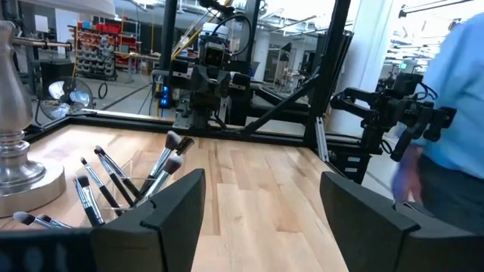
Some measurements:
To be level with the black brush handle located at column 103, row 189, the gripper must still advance 136 mm.
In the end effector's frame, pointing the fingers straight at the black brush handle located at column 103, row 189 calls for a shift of 166 mm left and 89 mm down.
